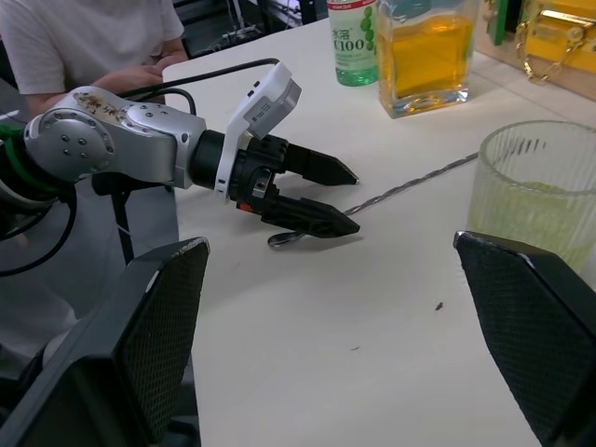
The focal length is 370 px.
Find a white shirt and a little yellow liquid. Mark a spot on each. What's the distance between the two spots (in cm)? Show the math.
White shirt: pixel (62, 44), depth ~ 86.9 cm
Little yellow liquid: pixel (425, 55), depth ~ 37.1 cm
Difference in the image plane ~ 73.8 cm
Depth difference = 86.9 - 37.1 = 49.8 cm
Straight-line distance = sqrt(difference in the image plane**2 + depth difference**2) = sqrt(73.8**2 + 49.8**2) = 89.0 cm
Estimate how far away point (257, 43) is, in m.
0.705
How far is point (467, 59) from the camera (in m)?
0.379
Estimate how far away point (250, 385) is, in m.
0.222
